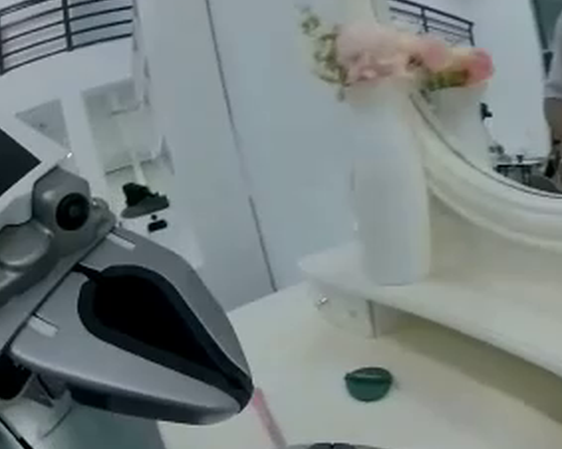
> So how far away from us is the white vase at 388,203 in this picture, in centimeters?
Approx. 34.8 centimeters.
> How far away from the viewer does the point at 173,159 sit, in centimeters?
Approx. 105.7 centimeters.
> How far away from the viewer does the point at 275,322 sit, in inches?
Approx. 20.1 inches.
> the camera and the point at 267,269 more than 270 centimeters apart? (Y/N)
N.
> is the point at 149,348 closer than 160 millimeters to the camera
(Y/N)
Y.
